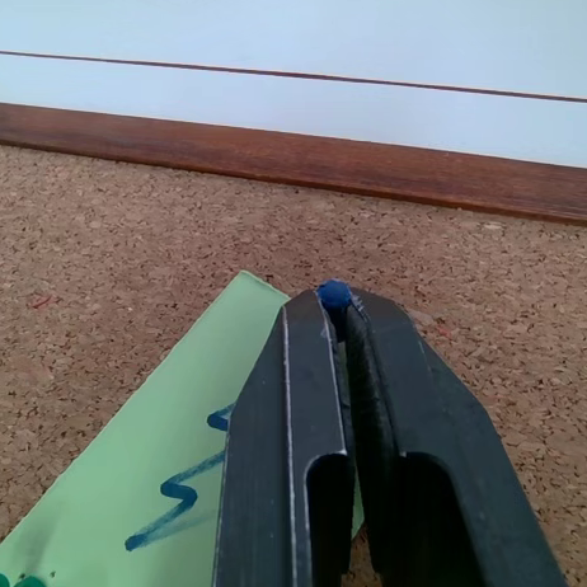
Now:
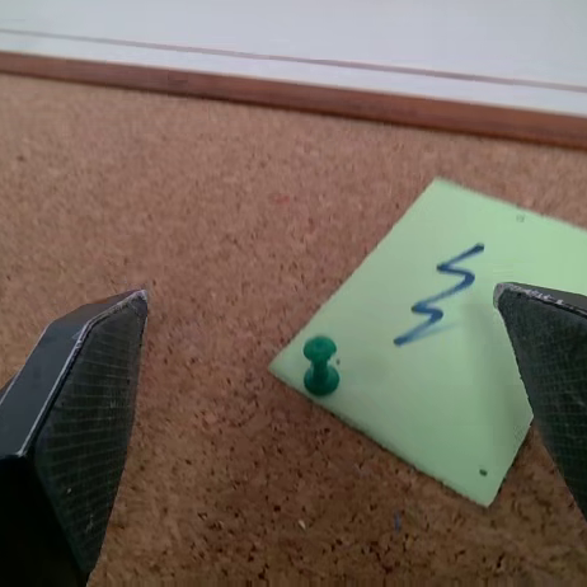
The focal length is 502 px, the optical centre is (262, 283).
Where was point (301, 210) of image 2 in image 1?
[61, 318]
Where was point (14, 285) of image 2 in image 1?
out of view
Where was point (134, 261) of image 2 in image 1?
out of view
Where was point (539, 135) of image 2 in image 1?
[364, 181]
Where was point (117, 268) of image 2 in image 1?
out of view
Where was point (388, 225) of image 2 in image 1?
[157, 338]
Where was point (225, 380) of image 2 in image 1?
out of view
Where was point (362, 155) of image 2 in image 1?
[151, 223]
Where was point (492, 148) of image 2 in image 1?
[306, 203]
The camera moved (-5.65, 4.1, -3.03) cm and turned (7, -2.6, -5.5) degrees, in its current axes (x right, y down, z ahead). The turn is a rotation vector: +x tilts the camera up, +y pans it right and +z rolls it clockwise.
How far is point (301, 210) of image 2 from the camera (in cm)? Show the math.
Match in image 1: (61, 318)
Lens distortion: small
Without the rotation = (61, 318) rotated by (-7, 2.6, 5.5) degrees = (79, 361)
Shift in x = 79 - 301 = -222 px
Pixels from centre = 79 - 262 = -183 px
Depth = (focal length * move right - pixels from centre * move ahead) / shift = (502 * (-5.65) - (-183) * (-3.03)) / (-222) = (-2836.3 - 554.49) / (-222) = -3390.79 / (-222) = 15.3 cm
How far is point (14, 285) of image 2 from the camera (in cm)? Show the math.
Match in image 1: out of view, so can't triangulate
Depth ~ 14.3 cm
